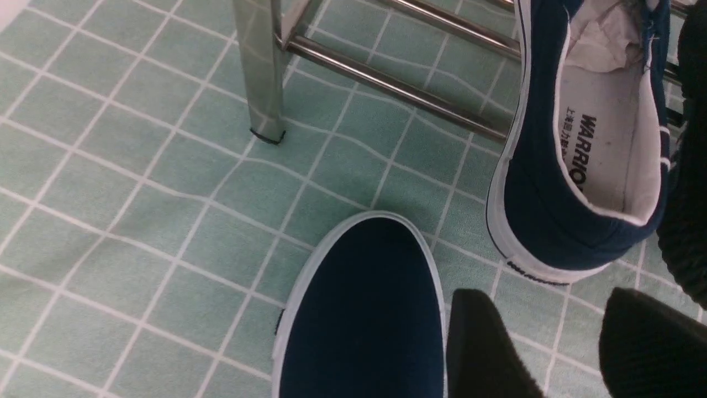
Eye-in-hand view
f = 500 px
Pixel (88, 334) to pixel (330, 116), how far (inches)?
roughly 8.1 inches

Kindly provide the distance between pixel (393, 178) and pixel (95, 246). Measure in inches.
roughly 7.7 inches

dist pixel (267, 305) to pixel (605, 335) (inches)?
roughly 8.8 inches

